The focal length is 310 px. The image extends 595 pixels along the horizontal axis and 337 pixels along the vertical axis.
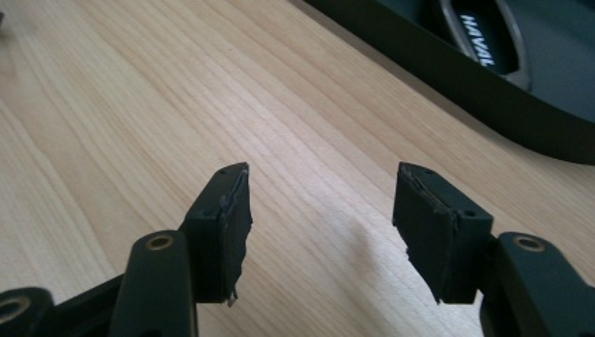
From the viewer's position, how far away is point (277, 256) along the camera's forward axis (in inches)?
5.39

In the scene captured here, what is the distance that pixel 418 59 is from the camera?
0.535 feet

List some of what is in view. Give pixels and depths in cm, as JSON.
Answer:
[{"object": "key fob", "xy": [484, 32], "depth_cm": 16.9}]

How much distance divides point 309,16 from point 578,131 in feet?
0.501

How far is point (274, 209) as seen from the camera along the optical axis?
0.145m

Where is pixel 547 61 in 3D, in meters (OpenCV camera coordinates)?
(0.142, -0.061, 0.172)

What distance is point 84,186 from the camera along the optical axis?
0.153 metres

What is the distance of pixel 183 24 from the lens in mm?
194

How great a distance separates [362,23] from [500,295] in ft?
0.512

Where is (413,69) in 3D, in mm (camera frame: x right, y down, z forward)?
(65, -55, 170)

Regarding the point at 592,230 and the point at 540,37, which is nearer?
the point at 592,230

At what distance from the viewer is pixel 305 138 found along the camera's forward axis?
0.523 ft

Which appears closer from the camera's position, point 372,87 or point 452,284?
point 452,284

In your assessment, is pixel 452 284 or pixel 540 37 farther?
pixel 540 37

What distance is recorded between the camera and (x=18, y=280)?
0.450ft

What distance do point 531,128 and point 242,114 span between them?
14.3 centimetres

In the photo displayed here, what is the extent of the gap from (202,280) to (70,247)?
0.357 feet

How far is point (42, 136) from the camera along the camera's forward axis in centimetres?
16.5
